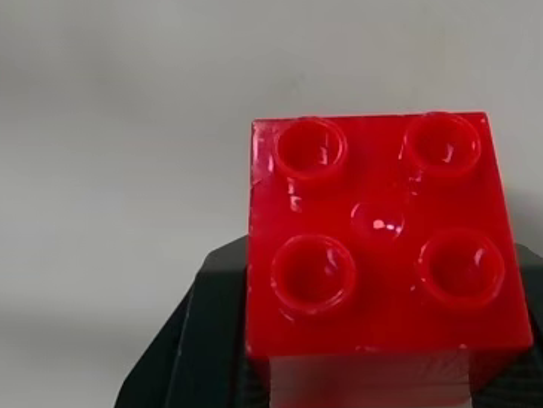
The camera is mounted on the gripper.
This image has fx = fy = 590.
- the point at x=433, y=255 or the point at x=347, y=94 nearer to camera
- the point at x=433, y=255
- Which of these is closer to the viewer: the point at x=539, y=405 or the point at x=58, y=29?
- the point at x=539, y=405
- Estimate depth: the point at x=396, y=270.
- 66 mm
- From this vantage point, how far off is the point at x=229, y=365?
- 66 mm
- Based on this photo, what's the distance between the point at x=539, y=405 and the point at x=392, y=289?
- 21 mm
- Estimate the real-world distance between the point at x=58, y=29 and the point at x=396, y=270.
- 100 mm
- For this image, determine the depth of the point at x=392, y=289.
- 66 mm
